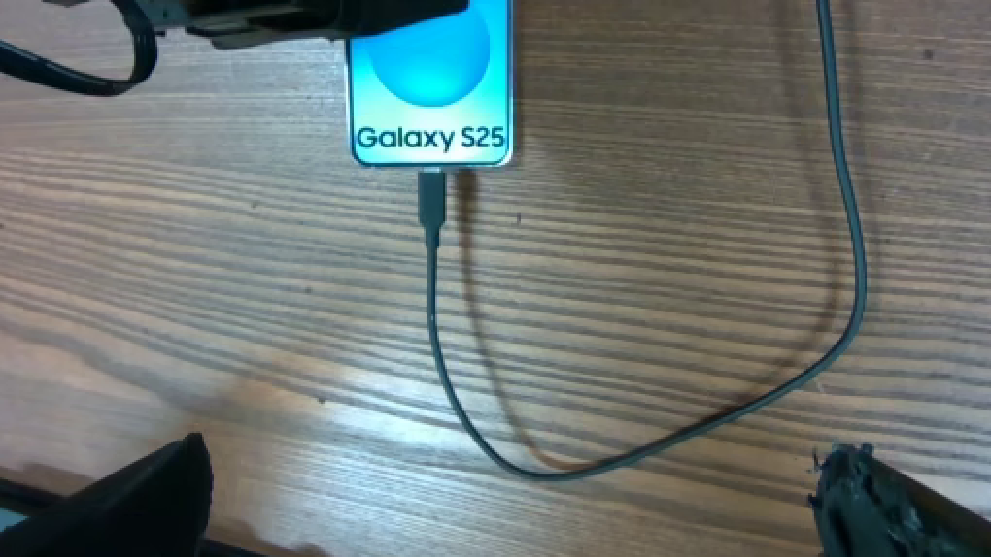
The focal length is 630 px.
**Distance and direction, both horizontal and vertical, from the gripper's aim to the phone in centimeters?**
left by 3.7, up by 2.6

**How much further along its pointing direction must the tool tip go to reach the level of the phone in centimeters? Number only.**
20.7

